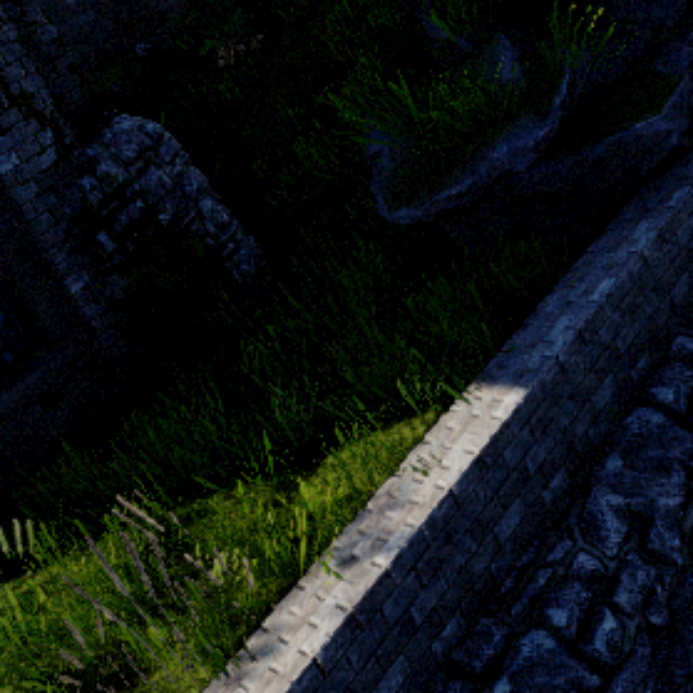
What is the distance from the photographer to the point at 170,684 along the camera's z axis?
211 inches

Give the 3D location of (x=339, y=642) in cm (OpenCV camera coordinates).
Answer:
(-10, 179, 516)

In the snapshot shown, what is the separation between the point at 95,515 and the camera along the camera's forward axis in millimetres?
6828

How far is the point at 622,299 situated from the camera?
286 inches

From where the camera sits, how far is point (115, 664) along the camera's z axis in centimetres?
558

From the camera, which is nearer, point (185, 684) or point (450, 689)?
point (185, 684)

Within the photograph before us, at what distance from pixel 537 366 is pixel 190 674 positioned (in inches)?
136

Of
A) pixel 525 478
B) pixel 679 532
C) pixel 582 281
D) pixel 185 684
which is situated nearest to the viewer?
pixel 185 684

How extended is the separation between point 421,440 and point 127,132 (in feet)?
15.4

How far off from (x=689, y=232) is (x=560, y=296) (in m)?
1.56

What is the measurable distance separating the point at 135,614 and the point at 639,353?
4.71m

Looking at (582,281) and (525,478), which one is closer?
(525,478)

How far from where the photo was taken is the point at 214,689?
506 centimetres

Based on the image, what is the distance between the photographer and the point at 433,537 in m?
5.73

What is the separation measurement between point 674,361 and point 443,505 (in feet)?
9.85

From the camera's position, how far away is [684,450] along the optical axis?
719 cm

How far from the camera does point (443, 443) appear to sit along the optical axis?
6.26m

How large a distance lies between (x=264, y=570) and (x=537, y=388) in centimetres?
245

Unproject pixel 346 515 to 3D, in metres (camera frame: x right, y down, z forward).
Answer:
(-0.06, 1.22, 6.14)

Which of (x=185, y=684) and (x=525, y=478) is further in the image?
(x=525, y=478)

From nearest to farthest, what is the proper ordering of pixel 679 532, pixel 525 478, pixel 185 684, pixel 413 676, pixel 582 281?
pixel 185 684
pixel 413 676
pixel 525 478
pixel 679 532
pixel 582 281

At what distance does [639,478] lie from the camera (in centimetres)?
697

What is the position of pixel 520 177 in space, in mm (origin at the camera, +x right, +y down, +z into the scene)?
(1568, -1647, 8022)
